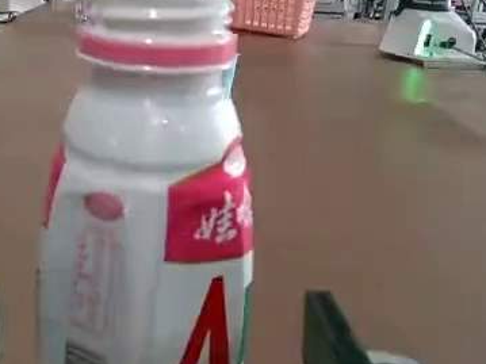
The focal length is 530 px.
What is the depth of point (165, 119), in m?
0.12
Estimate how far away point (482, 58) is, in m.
1.14
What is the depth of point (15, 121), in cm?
61.6
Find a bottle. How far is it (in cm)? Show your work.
Position in the image: (145, 242)
Edges: (45, 209), (252, 209)
Span in the image = 252 - 45 = 207 px
Real span: about 5.2 cm
Depth = focal length * real span / span in the image = 530 * 5.2 / 207 = 13.3 cm
